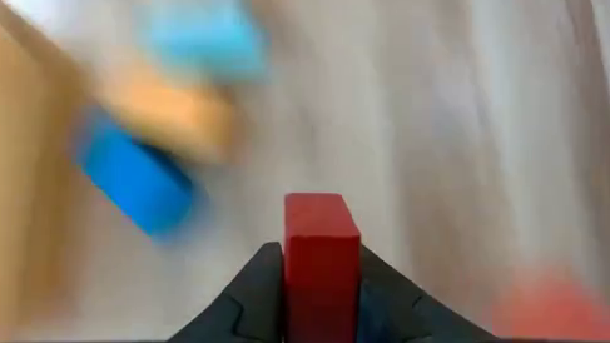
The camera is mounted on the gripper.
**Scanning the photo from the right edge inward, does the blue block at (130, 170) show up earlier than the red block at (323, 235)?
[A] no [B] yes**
[A] no

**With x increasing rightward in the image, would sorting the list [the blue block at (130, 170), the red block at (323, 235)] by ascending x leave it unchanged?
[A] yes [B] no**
[A] yes

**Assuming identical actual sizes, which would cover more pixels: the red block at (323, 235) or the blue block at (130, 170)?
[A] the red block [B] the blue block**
[A] the red block

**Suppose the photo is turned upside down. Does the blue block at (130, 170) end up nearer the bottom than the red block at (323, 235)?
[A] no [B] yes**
[B] yes

